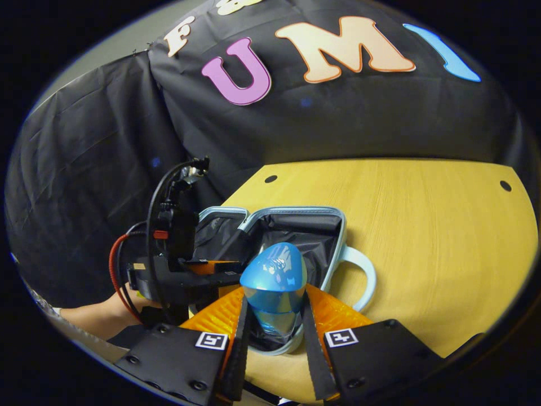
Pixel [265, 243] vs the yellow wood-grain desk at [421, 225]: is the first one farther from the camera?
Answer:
Yes
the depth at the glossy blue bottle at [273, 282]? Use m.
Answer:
0.087 m
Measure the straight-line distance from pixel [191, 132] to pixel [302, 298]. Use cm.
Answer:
99.2 cm
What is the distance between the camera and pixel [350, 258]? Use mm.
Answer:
277 mm
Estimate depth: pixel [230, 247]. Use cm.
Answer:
36.1 cm
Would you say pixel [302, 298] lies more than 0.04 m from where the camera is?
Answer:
Yes
